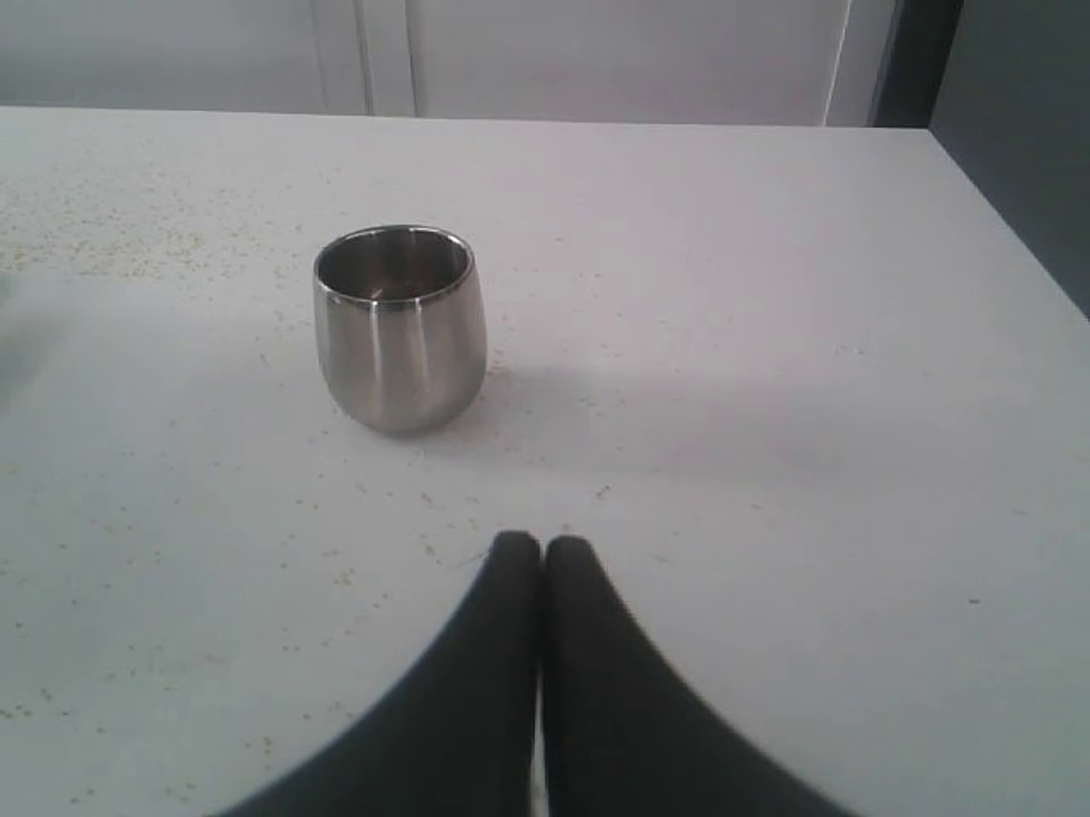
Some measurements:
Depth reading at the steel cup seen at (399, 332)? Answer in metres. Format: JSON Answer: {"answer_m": 0.352}
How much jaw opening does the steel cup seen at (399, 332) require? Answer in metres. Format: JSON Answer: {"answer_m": 0.073}
